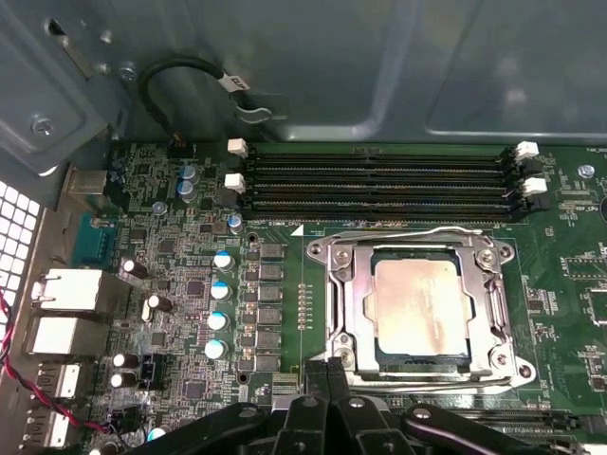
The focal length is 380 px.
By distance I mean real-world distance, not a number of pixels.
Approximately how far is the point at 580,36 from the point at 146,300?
213mm

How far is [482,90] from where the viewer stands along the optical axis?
172 mm

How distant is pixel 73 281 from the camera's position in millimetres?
153

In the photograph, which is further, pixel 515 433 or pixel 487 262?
pixel 487 262

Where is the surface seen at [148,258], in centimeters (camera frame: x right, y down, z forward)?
(-7.6, 1.3, 18.7)

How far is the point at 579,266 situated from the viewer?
0.184 meters

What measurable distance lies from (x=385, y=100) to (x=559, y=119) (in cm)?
9.2

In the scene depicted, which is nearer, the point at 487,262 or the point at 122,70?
the point at 122,70

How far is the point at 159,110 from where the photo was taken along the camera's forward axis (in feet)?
0.581

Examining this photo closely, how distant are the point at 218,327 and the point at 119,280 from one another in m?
0.051

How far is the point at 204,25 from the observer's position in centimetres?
14.3

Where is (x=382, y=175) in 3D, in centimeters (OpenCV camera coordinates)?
(4.3, -2.9, 19.8)

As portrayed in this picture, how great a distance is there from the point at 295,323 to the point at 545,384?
0.115m

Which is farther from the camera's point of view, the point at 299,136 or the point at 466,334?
the point at 299,136

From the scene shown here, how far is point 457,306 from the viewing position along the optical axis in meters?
0.170

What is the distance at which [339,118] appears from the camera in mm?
197

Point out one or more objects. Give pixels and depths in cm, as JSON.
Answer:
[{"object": "cpu cover", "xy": [422, 318], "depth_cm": 16.8}]

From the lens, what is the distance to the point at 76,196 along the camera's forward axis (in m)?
0.174
